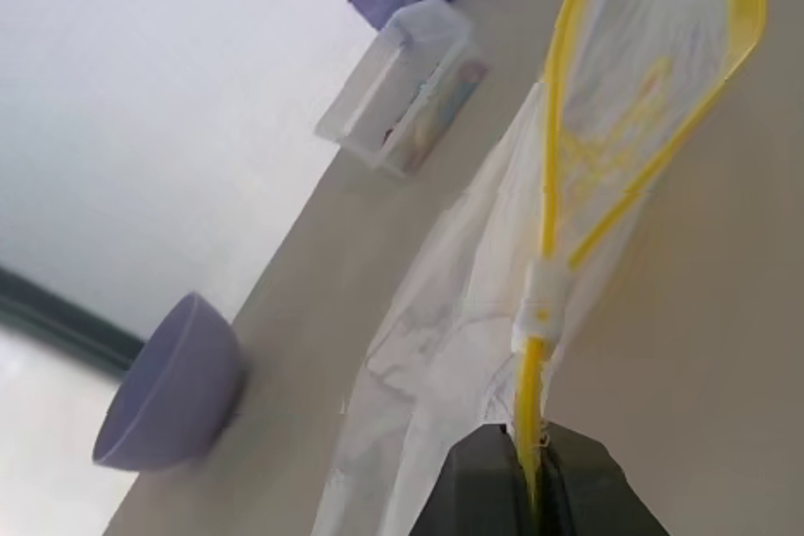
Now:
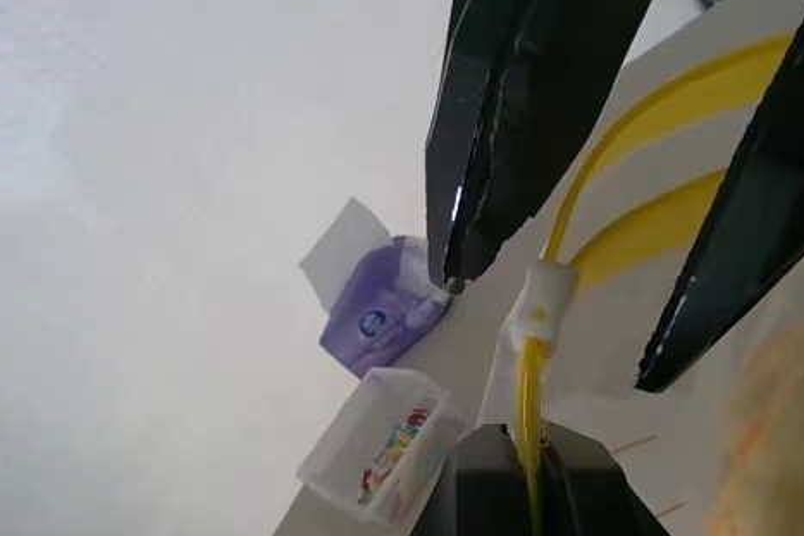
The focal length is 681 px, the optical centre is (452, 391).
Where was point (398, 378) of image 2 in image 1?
[420, 13]
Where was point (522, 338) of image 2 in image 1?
moved
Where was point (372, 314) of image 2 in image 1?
out of view
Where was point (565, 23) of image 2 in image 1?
moved
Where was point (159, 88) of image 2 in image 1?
out of view
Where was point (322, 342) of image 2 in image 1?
out of view
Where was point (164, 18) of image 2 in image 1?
out of view
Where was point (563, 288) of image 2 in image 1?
moved
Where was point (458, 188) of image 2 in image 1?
moved
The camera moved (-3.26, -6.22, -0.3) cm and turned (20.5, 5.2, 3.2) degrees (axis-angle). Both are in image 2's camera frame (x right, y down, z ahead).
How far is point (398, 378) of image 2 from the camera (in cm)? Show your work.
Match in image 1: (420, 13)
Lens distortion: small
Without the rotation = (420, 13) rotated by (-20.5, -5.2, -3.2) degrees = (352, 291)
Parallax in y = 291 - 378 = -87 px
Pixels from centre = 291 - 391 = -100 px
Depth = (focal length · move down - pixels from centre · move ahead) / parallax = (681 · (-6.22) - (-100) · (-0.3)) / (-87) = (-4235.82 - 30) / (-87) = -4265.82 / (-87) = 49.0 cm
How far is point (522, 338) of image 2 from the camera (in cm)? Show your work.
Match in image 1: it moved, so can't triangulate
Depth by eye ≈ 8.9 cm
